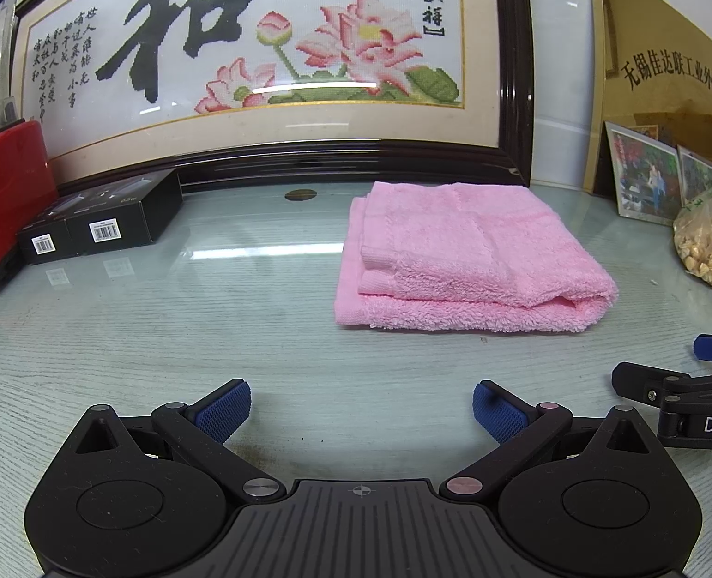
Which is farther out, the surface at (337, 297) or the surface at (196, 448)?
The surface at (337, 297).

The surface at (605, 261) is how far from the camera? A rough figure will do.
27 cm.

Please determine how far apart the surface at (337, 297) and the surface at (630, 281) are. A rough figure will do.
26 cm.

From where the camera is, is the surface at (630, 281) the more distant one compared to the surface at (480, 147)? Answer yes or no.
No.

I want to know how far the surface at (564, 45) is from the camera. A rough figure will do.
34 cm.

Depth of the surface at (90, 252) from the viewer? A rough figure will do.
28 cm.

